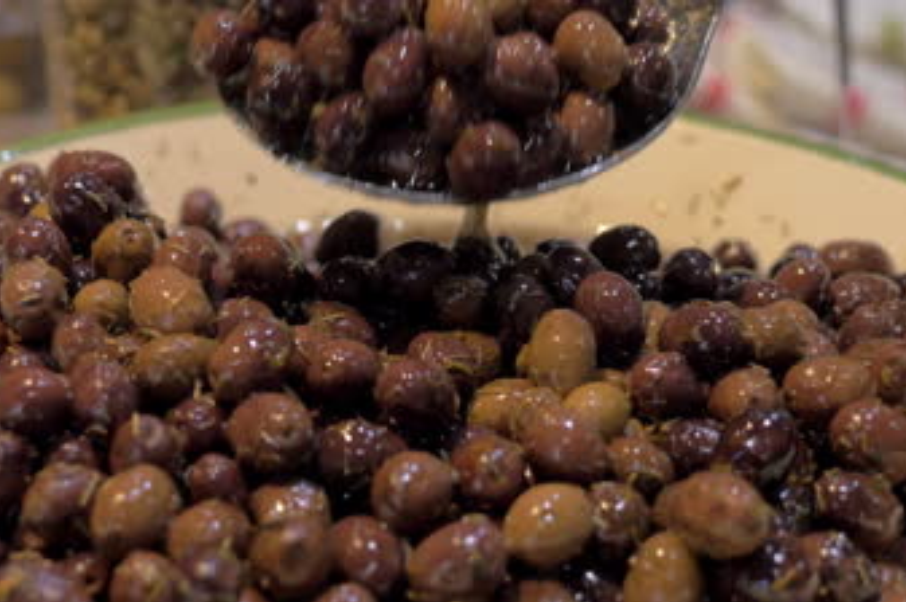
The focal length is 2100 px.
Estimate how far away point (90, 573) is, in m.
0.382
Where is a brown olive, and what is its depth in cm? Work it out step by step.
Location: (716, 514)
Edges: (657, 501), (770, 528)
Size in the image = sqrt((770 - 657)^2 + (528 - 501)^2) = 116 px
Physical size: about 2.1 cm
Depth = focal length * physical size / size in the image = 2100 * 2.1 / 116 = 38.0 cm
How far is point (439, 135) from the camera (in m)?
0.425
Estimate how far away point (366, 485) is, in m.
0.402
